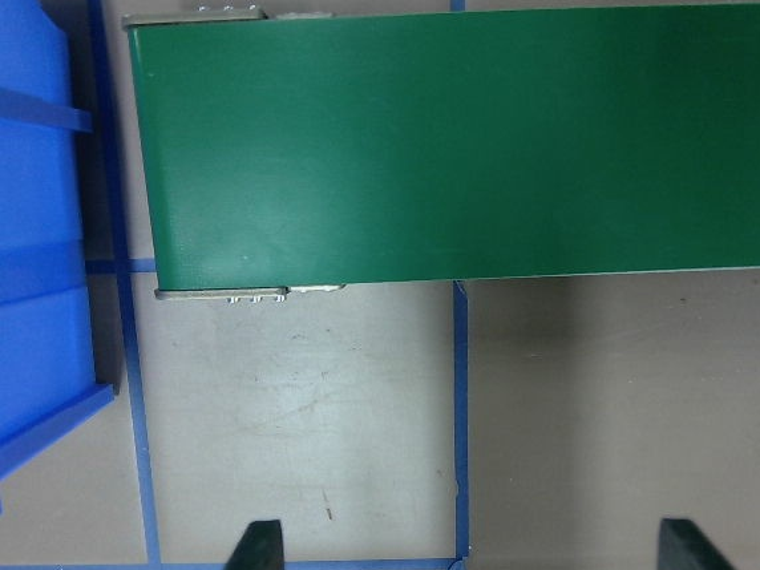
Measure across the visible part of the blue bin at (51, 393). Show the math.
True size ≈ 25.8 cm
Opposite edges: (56, 28), (56, 439)
Size in pixels = 439 - 28 = 411 px
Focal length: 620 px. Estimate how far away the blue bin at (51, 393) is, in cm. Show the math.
Depth = focal length · true size / size in pixels = 620 · 25.8 / 411 = 38.9 cm
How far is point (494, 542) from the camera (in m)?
0.48
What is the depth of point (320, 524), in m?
0.48
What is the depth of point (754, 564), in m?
0.49
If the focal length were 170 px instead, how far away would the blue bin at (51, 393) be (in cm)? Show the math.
Depth = focal length · true size / size in pixels = 170 · 25.8 / 411 = 10.7 cm
